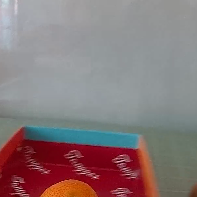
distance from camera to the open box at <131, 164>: 33.6 cm
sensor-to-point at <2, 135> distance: 43.1 cm
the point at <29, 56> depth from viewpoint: 53.1 cm
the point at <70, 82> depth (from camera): 53.3 cm
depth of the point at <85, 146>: 33.6 cm
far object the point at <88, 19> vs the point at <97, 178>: The point at <88, 19>
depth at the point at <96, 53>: 51.2 cm
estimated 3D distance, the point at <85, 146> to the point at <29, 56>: 28.8 cm
